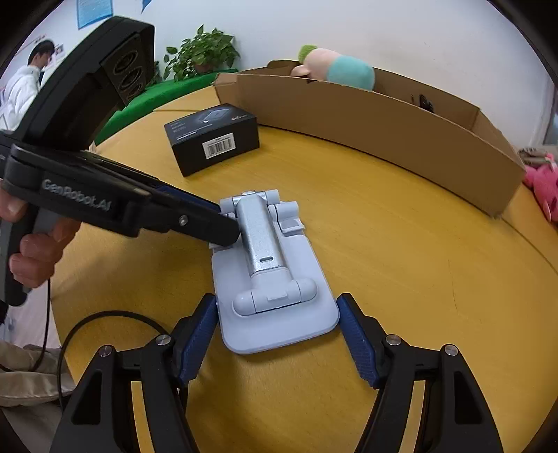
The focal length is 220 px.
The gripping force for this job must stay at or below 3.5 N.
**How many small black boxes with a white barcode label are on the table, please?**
There is one small black box with a barcode label.

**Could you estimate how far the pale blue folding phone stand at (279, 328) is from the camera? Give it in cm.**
The depth is 9.7 centimetres.

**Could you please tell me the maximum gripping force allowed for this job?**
3.5 N

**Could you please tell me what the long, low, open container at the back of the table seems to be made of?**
It seems to be made of brown cardboard.

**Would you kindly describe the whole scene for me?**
A black gripper is reaching over a yellow table, with its fingers around a pale folding stand. A black box with a barcode label and an open brown container holding a pink and teal soft-looking item are further back. A leafy green plant and part of a person can be seen in the background.

